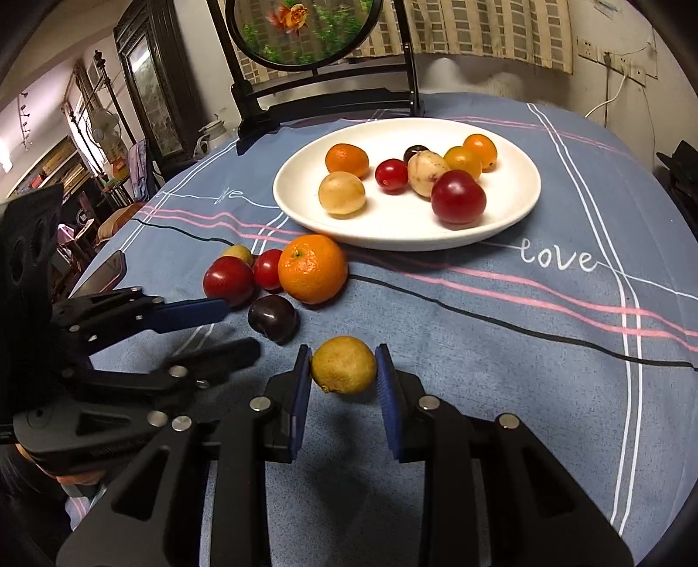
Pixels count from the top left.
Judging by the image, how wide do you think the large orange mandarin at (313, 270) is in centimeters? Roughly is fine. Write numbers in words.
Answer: Four centimetres
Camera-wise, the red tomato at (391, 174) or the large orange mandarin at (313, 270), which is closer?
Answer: The large orange mandarin
